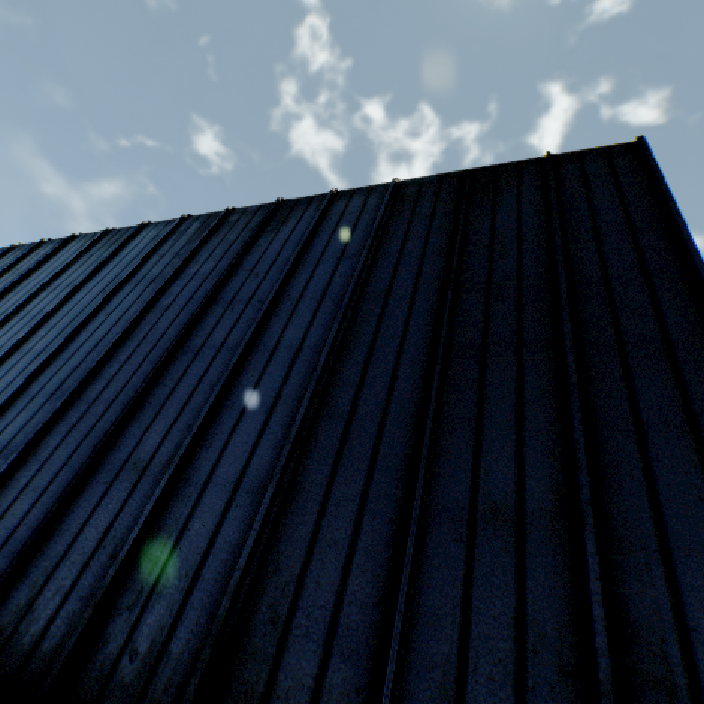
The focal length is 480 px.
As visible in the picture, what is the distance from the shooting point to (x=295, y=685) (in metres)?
4.01

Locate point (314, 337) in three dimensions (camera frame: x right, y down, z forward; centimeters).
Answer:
(-56, -24, 707)

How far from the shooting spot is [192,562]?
4964 millimetres

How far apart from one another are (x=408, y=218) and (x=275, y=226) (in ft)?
10.1

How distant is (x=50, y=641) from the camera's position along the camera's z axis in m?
4.73

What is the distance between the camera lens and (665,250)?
6.45 m

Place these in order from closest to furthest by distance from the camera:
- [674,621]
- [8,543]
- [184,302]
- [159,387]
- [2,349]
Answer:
[674,621] → [8,543] → [159,387] → [184,302] → [2,349]

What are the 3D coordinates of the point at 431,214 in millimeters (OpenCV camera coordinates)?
(1440, -2539, 8733)

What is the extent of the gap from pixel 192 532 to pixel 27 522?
248 centimetres

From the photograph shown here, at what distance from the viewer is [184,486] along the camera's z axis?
5686 mm

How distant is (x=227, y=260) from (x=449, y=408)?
6.05m

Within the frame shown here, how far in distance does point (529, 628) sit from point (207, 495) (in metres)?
3.39

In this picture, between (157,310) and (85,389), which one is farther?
(157,310)

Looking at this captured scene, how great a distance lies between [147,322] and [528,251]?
6.69 meters

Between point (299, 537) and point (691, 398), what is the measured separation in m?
3.96

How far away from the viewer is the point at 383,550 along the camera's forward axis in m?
4.59

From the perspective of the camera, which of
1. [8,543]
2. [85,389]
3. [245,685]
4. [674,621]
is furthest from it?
[85,389]

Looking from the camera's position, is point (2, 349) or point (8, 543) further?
point (2, 349)

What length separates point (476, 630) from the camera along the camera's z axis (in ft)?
13.1

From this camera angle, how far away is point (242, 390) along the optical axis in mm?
6628

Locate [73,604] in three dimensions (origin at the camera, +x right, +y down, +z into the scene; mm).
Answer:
(-2873, 2589, 4954)

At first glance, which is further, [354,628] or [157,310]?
[157,310]

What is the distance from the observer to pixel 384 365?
6.27 meters
